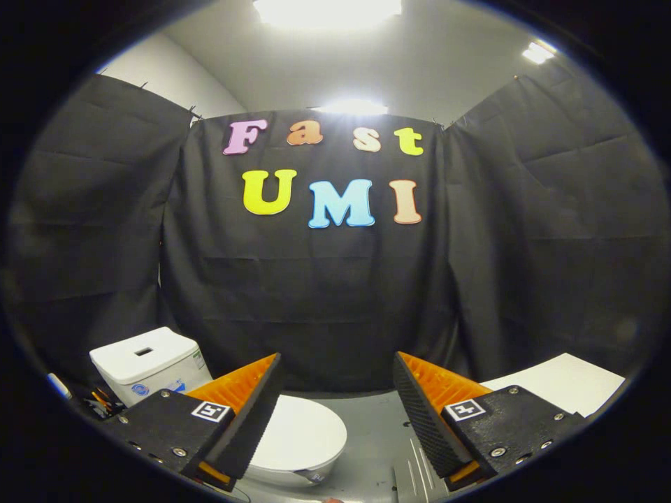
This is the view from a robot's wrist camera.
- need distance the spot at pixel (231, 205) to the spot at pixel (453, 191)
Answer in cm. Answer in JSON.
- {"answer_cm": 125.5}
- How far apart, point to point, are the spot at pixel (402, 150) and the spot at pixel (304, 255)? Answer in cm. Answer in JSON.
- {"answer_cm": 97.1}
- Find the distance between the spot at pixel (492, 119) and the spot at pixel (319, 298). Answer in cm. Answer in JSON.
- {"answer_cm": 153.8}
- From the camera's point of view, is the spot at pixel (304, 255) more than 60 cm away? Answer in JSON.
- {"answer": true}
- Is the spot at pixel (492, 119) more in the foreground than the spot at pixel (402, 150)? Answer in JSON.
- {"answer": true}
